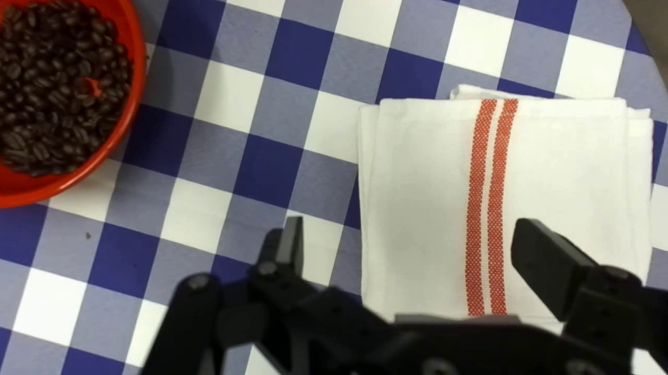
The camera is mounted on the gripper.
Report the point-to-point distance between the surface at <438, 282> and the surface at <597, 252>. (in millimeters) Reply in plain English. Straight-line distance, the surface at <438, 282> to the surface at <597, 252>: 105 mm.
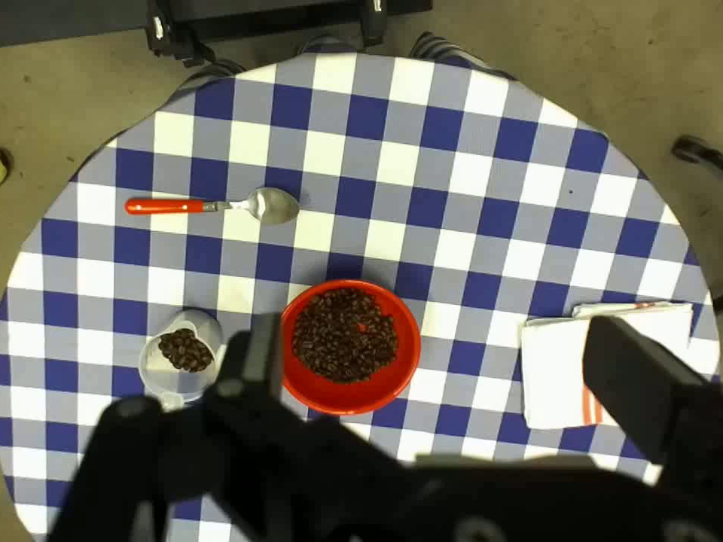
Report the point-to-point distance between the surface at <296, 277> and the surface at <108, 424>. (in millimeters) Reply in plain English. Straight-line distance, the surface at <296, 277> to the surface at <108, 424>: 536 mm.
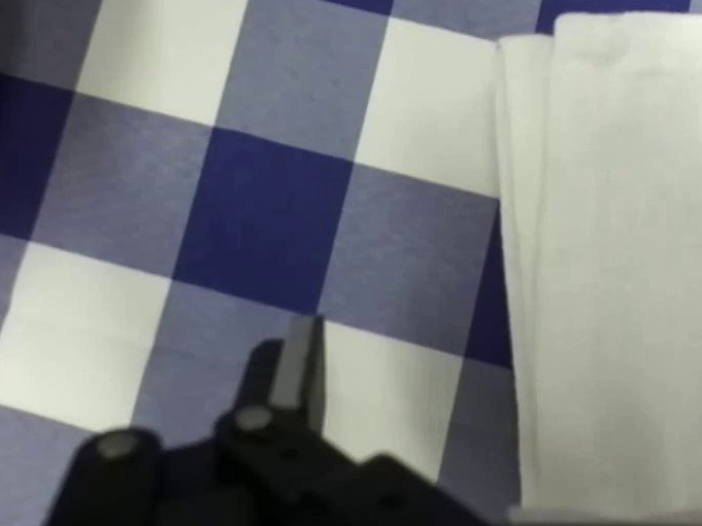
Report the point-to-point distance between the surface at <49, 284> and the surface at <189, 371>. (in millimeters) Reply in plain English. Straight-line distance, the surface at <49, 284> to the surface at <189, 371>: 44 mm.
